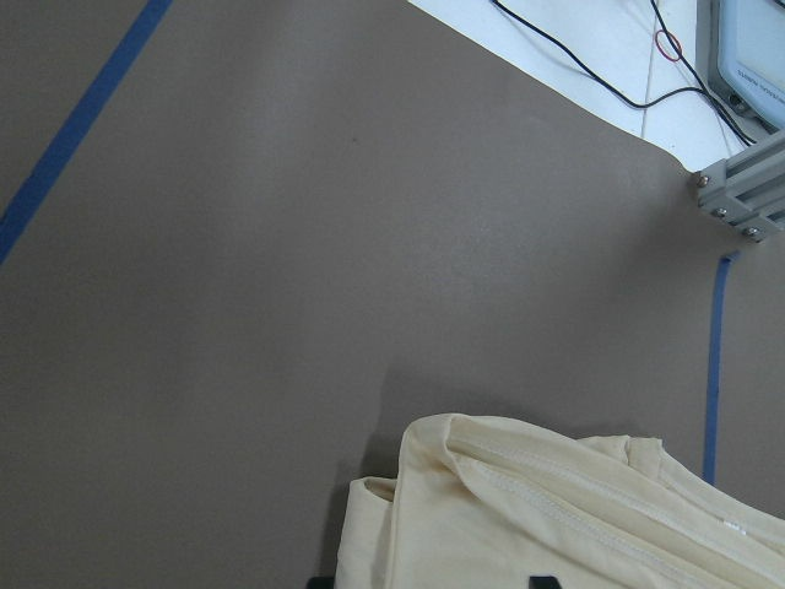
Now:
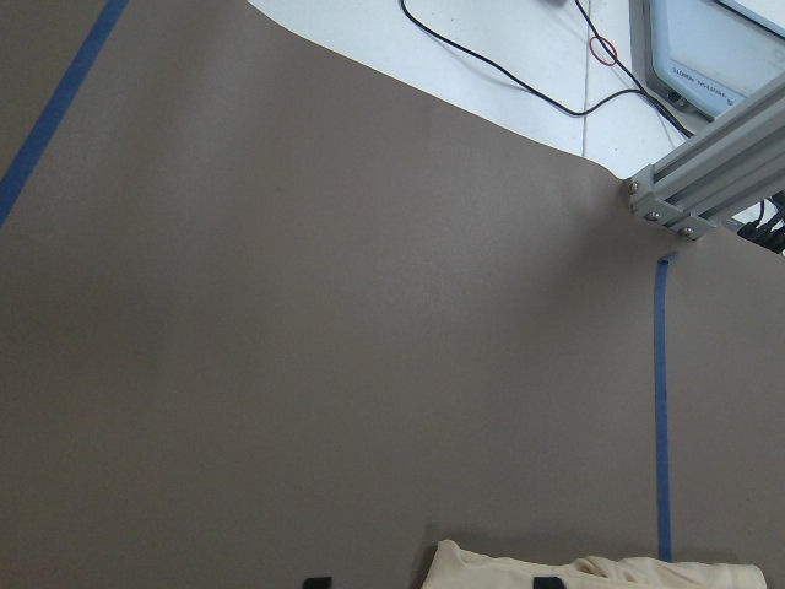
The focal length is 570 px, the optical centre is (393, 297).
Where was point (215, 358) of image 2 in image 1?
[283, 303]
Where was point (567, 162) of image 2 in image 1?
[638, 148]
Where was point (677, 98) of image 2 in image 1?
[738, 102]
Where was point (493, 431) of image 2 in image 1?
[549, 409]
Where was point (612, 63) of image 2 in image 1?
[677, 58]
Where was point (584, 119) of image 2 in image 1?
[644, 112]
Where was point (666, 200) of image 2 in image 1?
[737, 197]
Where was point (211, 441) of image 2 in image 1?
[274, 385]
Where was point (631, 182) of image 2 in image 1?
[700, 175]
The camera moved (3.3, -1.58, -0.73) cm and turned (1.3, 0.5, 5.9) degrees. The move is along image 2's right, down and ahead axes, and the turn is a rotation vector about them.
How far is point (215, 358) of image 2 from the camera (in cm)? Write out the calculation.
Same point in image 1: (283, 303)
Lens distortion: small
Corrected for the turn = (283, 303) rotated by (-1.3, -0.5, -5.9) degrees = (280, 328)
Shift in x = 280 - 215 = 65 px
Pixels from centre = 280 - 393 = -113 px
Depth = (focal length * move right - pixels from centre * move ahead) / shift = (570 * 3.3 - (-113) * (-0.73)) / 65 = (1881 - 82.49) / 65 = 1798.51 / 65 = 27.7 cm
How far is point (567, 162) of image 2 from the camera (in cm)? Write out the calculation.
Same point in image 1: (638, 148)
Lens distortion: small
Corrected for the turn = (638, 148) rotated by (-1.3, -0.5, -5.9) degrees = (615, 138)
Shift in x = 615 - 567 = 48 px
Pixels from centre = 615 - 393 = 222 px
Depth = (focal length * move right - pixels from centre * move ahead) / shift = (570 * 3.3 - 222 * (-0.73)) / 48 = (1881 - (-162.06)) / 48 = 2043.06 / 48 = 42.6 cm
